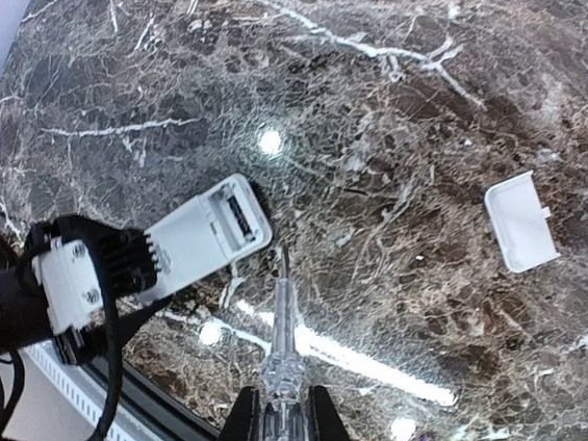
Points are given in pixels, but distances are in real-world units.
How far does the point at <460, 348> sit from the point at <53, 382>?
Around 47 centimeters.

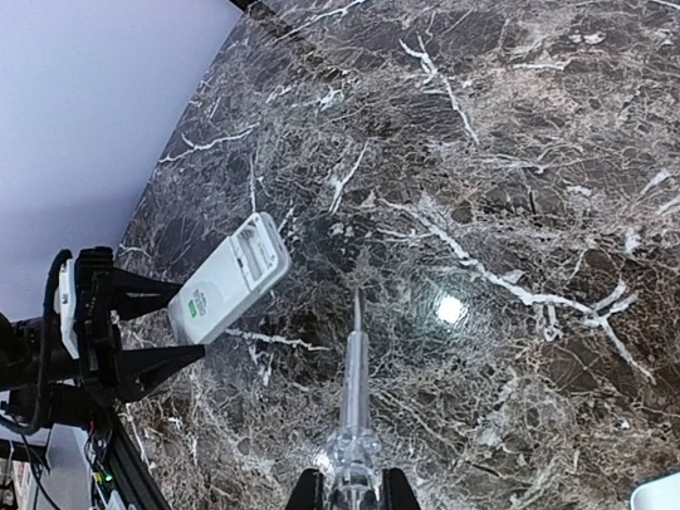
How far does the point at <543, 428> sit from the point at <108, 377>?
Around 30 centimeters.

